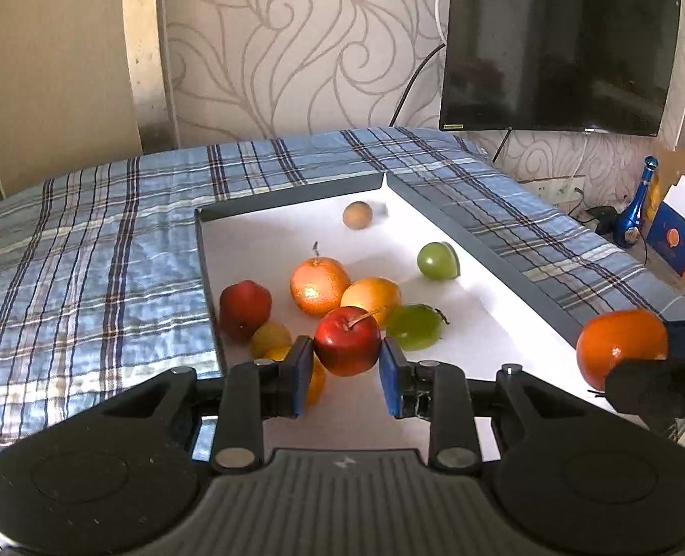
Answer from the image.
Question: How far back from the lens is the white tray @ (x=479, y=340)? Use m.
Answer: Maybe 0.221 metres.

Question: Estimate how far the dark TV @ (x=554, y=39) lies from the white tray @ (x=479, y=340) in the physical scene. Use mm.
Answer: About 709 millimetres apart.

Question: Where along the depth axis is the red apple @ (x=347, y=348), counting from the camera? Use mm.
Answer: That's 143 millimetres.

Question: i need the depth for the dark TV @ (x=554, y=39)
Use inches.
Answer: I'd say 21.9 inches.

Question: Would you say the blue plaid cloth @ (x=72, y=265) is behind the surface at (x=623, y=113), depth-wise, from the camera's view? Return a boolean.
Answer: false

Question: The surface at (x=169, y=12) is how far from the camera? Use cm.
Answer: Its depth is about 42.1 centimetres.

